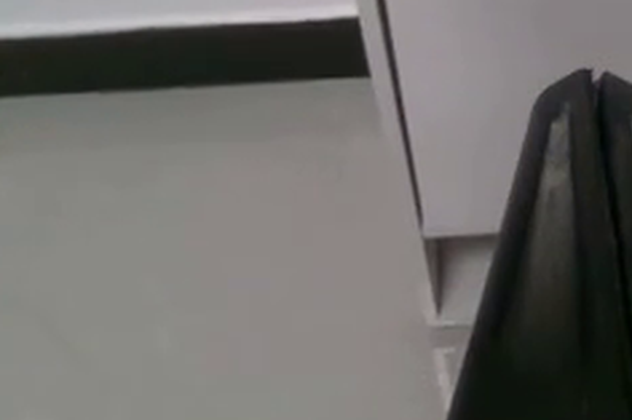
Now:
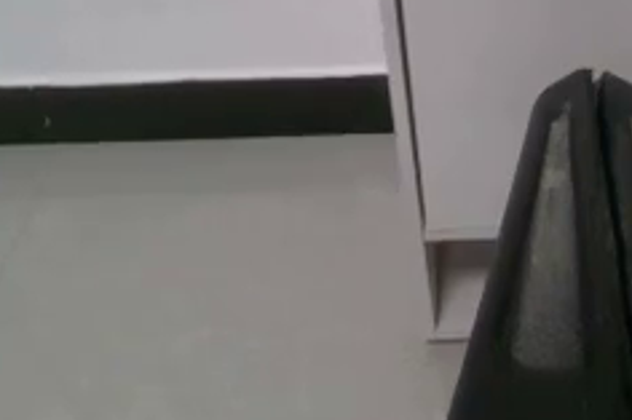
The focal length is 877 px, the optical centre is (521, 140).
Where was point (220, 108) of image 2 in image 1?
[186, 56]
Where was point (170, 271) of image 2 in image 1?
[138, 247]
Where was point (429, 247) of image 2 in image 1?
[428, 242]
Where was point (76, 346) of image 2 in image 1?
[38, 337]
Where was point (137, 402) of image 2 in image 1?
[108, 402]
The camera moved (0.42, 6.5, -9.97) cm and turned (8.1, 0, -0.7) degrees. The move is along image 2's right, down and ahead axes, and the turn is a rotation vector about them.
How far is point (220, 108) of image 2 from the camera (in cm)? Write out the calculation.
Same point in image 1: (186, 56)
Lens distortion: small
Without the rotation = (186, 56) rotated by (-8.1, 0, 0.7) degrees = (188, 176)
Disparity in y = 176 - 108 = 68 px
Pixels from centre = 176 - 140 = 36 px
Depth = (focal length * move down - pixels from centre * move ahead) / disparity = (877 * 6.5 - 36 * (-9.97)) / 68 = (5700.5 - (-358.92)) / 68 = 6059.42 / 68 = 89.1 cm
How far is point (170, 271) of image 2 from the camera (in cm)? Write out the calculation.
Same point in image 1: (138, 247)
Lens distortion: small
Without the rotation = (138, 247) rotated by (-8.1, 0, 0.7) degrees = (125, 371)
Disparity in y = 371 - 271 = 100 px
Pixels from centre = 371 - 140 = 231 px
Depth = (focal length * move down - pixels from centre * move ahead) / disparity = (877 * 6.5 - 231 * (-9.97)) / 100 = (5700.5 - (-2303.07)) / 100 = 8003.57 / 100 = 80.0 cm
